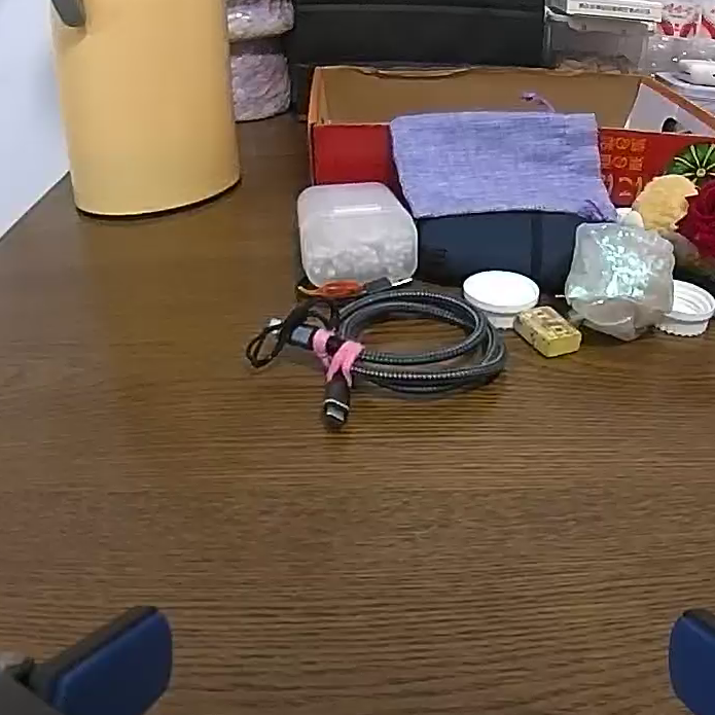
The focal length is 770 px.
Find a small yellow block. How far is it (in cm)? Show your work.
Location: (551, 333)
Opposite edges: (521, 311), (573, 353)
Size in pixels = sqrt((573 - 521)^2 + (353 - 311)^2) = 67 px
Actual size ≈ 3.5 cm
Depth = focal length * actual size / size in pixels = 770 * 3.5 / 67 = 40.2 cm
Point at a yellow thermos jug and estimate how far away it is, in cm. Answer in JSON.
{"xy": [145, 23], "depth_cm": 45.2}
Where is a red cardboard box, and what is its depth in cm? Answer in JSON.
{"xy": [341, 151], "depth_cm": 48.9}
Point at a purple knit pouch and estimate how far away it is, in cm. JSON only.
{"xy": [495, 162], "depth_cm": 48.0}
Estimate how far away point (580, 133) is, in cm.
48.5
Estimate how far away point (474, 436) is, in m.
0.333
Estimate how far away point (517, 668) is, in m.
0.238
